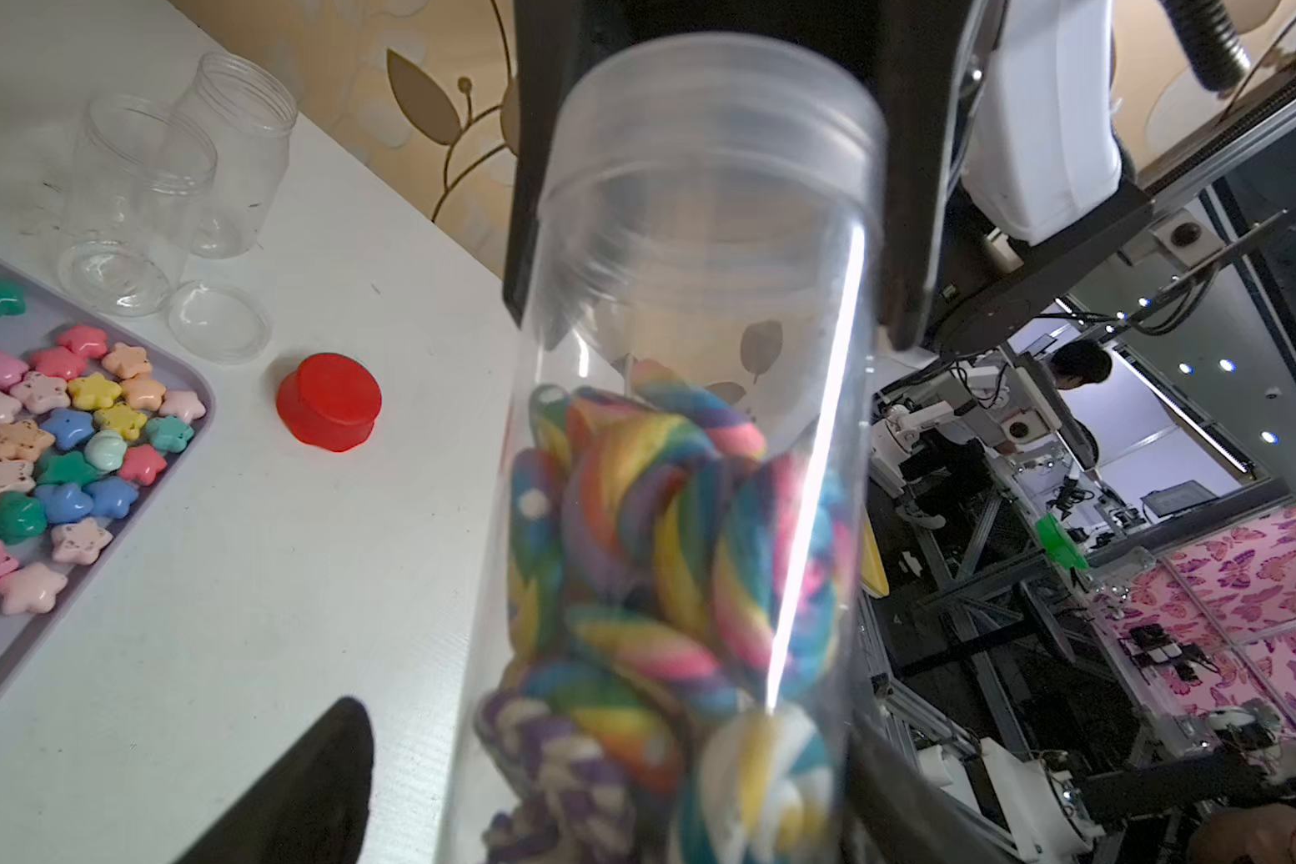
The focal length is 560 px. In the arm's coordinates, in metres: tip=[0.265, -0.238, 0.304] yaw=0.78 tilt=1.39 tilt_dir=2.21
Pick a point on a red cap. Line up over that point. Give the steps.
Red cap: pixel (328, 402)
Where the gripper would land: below the picture
Error right in the picture ~ -0.055 m
Error up in the picture ~ 0.276 m
Picture right, in the arm's axes = (cos(yaw), sin(yaw)) = (cos(0.78), sin(0.78)) = (0.711, 0.703)
Picture up, in the arm's axes = (-sin(yaw), cos(yaw)) = (-0.703, 0.711)
Move = error right * picture right + error up * picture up = -0.055 * (0.711, 0.703) + 0.276 * (-0.703, 0.711) = (-0.233, 0.158) m
Goal = tip + move = (0.265, -0.238) + (-0.233, 0.158) = (0.032, -0.080) m
Length of the move = sqrt((-0.233)**2 + 0.158**2) = 0.282 m
Already lined up (within 0.02 m)? 0.282 >= 0.02, so no
